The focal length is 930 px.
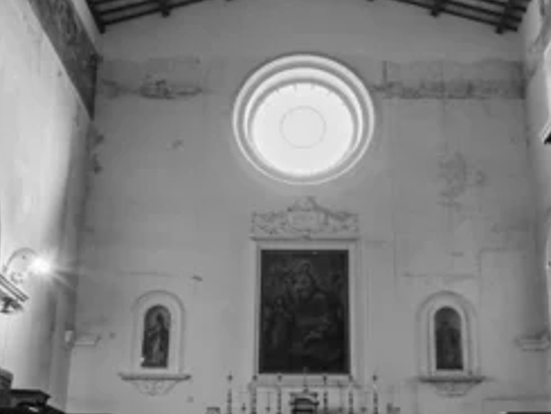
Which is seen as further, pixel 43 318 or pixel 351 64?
pixel 351 64

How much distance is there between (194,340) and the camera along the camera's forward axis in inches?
602

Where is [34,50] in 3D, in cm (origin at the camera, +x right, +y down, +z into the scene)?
(-331, -216, 1283)

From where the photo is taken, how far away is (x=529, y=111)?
15.9 metres

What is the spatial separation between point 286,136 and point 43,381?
6.14 m

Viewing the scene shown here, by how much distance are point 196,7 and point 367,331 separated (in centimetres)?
661

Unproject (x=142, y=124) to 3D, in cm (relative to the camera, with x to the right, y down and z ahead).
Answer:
(-233, -145, 1640)

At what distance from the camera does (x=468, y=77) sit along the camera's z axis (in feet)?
53.8

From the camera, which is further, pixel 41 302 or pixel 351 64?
pixel 351 64

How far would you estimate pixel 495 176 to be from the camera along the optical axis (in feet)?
52.0

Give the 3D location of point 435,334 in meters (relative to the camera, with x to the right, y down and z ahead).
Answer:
(2.58, 2.03, 15.18)

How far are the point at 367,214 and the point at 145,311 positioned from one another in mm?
4014

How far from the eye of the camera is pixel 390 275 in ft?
50.7

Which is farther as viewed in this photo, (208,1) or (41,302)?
(208,1)

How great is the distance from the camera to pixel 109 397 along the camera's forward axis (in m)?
15.0

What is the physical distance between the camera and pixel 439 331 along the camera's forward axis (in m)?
15.2

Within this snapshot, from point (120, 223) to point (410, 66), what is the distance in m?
5.78

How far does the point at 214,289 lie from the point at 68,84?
407cm

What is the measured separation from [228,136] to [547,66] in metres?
5.66

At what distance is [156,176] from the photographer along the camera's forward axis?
16151mm

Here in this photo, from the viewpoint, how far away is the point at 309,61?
16646mm
